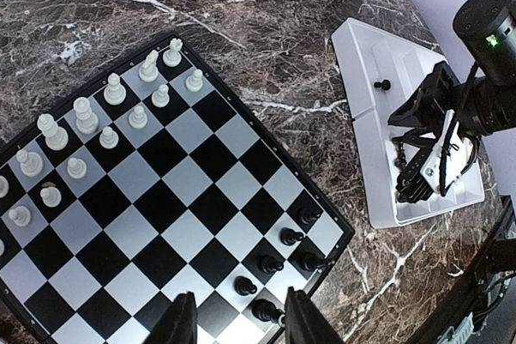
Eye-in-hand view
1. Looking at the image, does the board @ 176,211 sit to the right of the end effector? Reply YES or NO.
NO
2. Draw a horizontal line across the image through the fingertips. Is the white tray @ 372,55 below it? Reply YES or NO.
NO
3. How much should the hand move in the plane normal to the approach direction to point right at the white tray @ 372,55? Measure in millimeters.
Right by 206 mm; up by 54 mm
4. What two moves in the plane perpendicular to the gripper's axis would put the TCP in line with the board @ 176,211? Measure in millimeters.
Left by 50 mm; down by 53 mm
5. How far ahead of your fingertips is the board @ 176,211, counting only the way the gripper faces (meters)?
Roughly 0.128 m
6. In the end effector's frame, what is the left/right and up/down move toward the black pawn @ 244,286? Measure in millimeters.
Right by 5 mm; down by 104 mm
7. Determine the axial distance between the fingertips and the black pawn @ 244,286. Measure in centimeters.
Roughly 9.3 cm
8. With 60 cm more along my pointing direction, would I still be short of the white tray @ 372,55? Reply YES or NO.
NO
